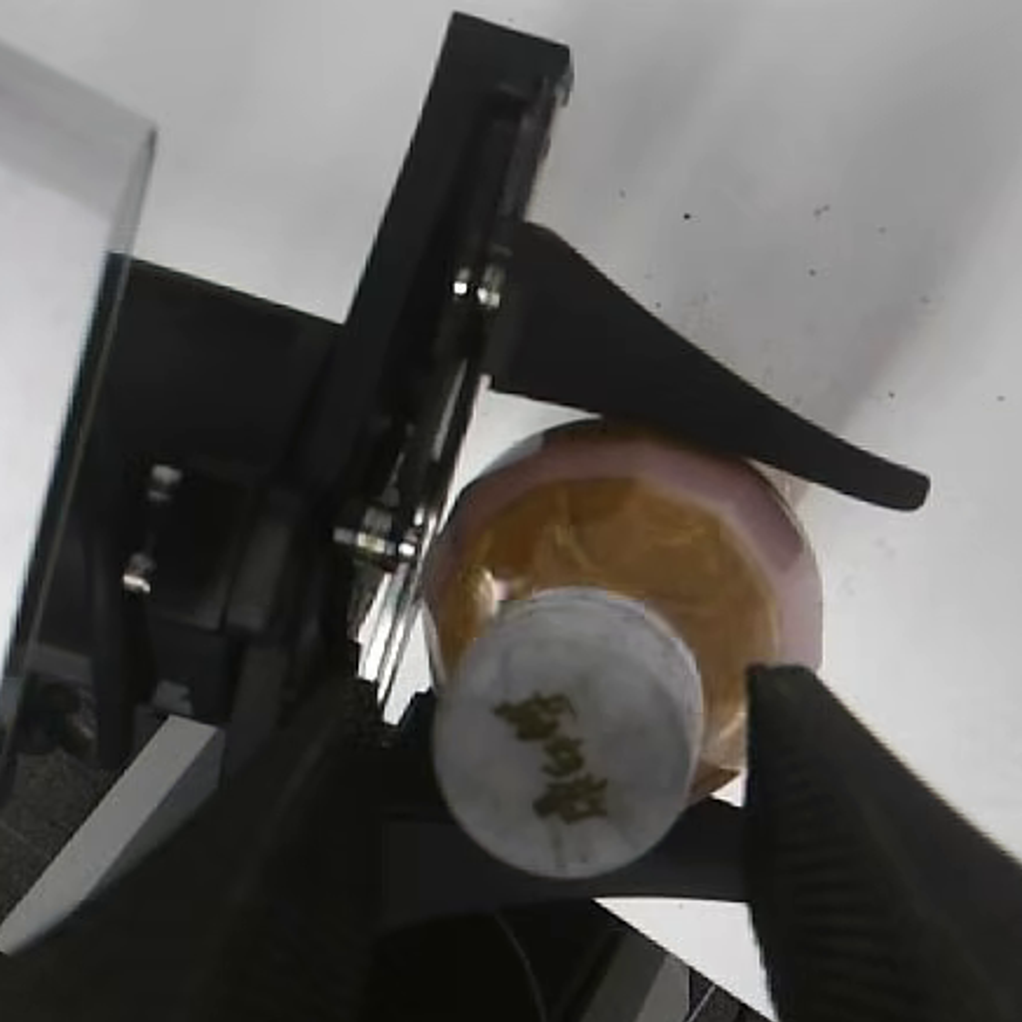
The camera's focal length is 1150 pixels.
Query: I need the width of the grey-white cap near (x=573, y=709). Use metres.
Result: 0.027 m.
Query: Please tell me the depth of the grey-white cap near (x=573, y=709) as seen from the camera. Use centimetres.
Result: 11.9 cm.
